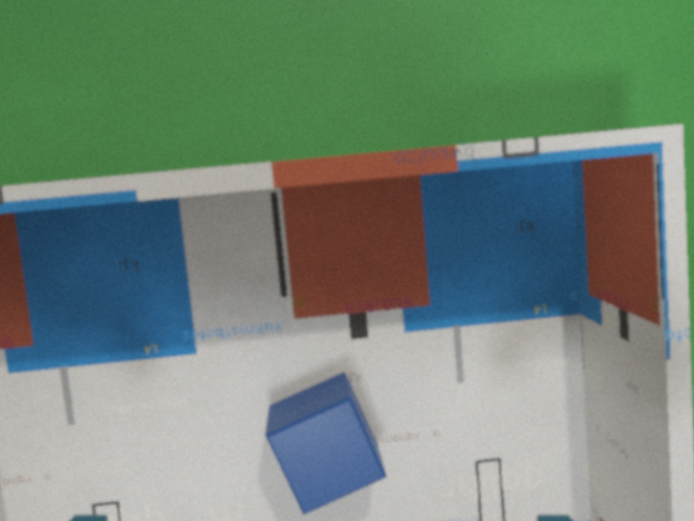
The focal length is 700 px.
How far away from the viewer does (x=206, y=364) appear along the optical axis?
0.25 m

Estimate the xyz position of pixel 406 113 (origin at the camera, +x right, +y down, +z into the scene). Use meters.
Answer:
(0.021, -0.052, 0.245)

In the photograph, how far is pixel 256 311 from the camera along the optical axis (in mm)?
248

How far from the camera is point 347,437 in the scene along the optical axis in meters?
0.23

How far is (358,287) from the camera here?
0.25 meters

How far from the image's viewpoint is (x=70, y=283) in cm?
24.3

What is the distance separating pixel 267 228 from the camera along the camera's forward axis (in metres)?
0.24

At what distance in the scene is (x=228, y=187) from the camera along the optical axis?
0.18 m

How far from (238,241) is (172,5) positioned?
0.08m

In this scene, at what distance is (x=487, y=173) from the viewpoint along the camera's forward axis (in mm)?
247

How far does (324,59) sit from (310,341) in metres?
0.10

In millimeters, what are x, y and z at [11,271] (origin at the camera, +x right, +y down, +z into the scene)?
(-116, 4, 241)

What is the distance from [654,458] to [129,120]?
0.20 m

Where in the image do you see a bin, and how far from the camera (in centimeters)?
(255, 304), 24.8 centimeters

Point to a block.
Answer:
[324, 443]
